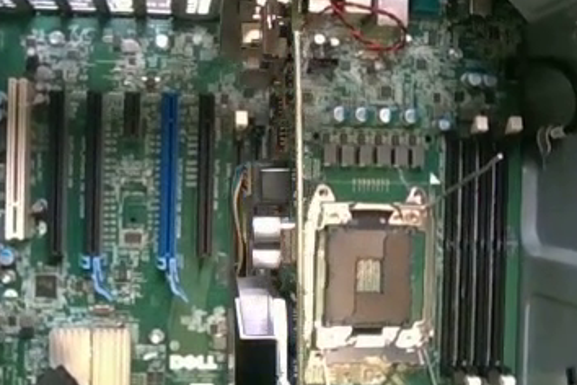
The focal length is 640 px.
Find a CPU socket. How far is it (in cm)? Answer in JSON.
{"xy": [370, 250], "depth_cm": 36.8}
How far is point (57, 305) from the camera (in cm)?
35.6
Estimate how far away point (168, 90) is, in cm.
36.1
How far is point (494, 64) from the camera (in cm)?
37.5
